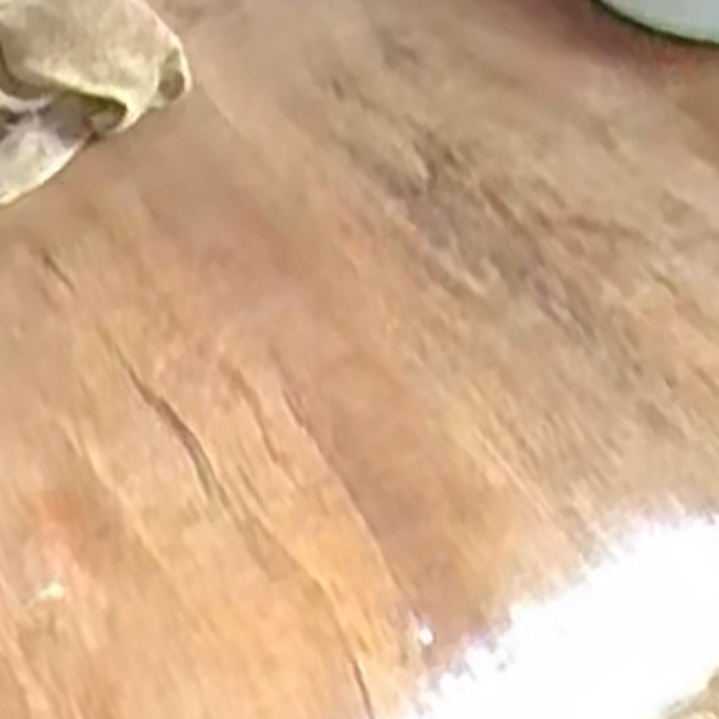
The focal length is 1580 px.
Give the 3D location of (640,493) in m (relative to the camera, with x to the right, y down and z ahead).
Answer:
(0.108, 0.052, 0.608)

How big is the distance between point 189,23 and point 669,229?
28.6 centimetres

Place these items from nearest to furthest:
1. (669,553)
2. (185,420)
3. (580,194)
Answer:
(669,553) → (185,420) → (580,194)

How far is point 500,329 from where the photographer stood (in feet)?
2.209

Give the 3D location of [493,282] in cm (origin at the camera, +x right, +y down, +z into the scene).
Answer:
(5.9, -3.4, 69.2)

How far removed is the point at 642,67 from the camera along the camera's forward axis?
2.670 feet

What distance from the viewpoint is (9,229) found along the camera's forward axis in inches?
29.49

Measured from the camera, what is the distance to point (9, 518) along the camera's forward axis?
2.046ft

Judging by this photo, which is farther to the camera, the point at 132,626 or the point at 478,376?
the point at 478,376

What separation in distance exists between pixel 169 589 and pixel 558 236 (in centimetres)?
24.0

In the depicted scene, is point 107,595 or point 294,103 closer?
point 107,595

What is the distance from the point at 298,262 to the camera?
2.307 ft

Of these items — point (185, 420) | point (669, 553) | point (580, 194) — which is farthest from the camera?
point (580, 194)

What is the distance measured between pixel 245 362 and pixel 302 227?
3.24 inches

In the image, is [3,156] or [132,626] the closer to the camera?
[132,626]

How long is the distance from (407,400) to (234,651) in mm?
128

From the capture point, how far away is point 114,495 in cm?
62.8

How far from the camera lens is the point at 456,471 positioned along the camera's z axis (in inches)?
24.46

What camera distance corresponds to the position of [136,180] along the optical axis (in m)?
0.759

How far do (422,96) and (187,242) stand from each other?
5.94 inches

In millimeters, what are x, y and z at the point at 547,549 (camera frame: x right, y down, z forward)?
(70, 71, 595)

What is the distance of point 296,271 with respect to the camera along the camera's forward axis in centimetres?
70.1

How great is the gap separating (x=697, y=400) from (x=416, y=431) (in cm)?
11.6
